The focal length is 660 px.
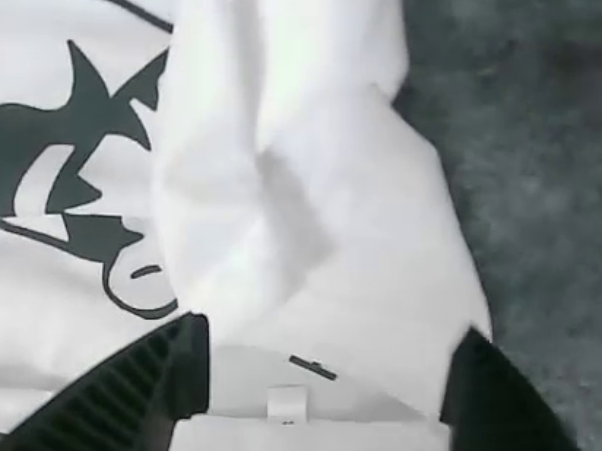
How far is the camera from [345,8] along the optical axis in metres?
0.162

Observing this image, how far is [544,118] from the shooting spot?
19.3cm

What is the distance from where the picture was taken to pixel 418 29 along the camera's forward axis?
18.1 cm

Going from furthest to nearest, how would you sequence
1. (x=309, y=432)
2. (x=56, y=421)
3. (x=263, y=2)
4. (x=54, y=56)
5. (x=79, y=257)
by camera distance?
(x=309, y=432) → (x=79, y=257) → (x=54, y=56) → (x=263, y=2) → (x=56, y=421)

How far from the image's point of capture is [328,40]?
160mm

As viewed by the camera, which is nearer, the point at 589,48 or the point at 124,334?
the point at 589,48

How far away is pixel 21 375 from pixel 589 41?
0.209m

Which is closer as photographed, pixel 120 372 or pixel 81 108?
pixel 120 372

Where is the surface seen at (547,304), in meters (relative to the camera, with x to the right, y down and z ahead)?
(0.080, 0.026, 0.222)

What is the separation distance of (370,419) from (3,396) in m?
0.132

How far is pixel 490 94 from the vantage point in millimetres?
190

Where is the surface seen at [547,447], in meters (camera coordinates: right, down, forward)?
(0.035, 0.032, 0.098)

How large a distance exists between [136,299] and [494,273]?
0.382 ft

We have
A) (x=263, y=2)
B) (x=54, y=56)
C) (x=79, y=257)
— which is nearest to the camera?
(x=263, y=2)

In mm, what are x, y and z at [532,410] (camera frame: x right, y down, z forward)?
(36, 29, 106)

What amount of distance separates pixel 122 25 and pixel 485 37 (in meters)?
0.098

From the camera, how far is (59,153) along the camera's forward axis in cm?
18.9

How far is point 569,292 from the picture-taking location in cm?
22.0

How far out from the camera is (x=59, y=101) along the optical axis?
0.604ft

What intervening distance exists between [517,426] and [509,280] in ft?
0.398

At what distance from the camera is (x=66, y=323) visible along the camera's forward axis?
21.8 centimetres

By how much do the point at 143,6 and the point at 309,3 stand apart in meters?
0.047

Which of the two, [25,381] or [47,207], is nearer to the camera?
[47,207]
